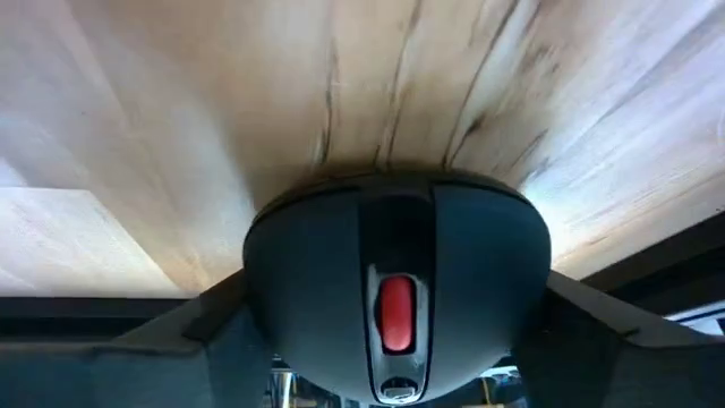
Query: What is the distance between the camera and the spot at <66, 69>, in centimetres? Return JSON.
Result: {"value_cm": 5}
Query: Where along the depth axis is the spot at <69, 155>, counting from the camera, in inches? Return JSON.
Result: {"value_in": 3}
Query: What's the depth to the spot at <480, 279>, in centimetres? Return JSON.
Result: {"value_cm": 7}
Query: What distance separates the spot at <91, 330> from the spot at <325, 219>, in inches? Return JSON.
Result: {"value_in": 5}
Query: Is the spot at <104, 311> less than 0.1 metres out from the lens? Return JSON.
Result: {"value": false}
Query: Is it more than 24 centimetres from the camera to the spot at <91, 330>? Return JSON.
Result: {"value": false}
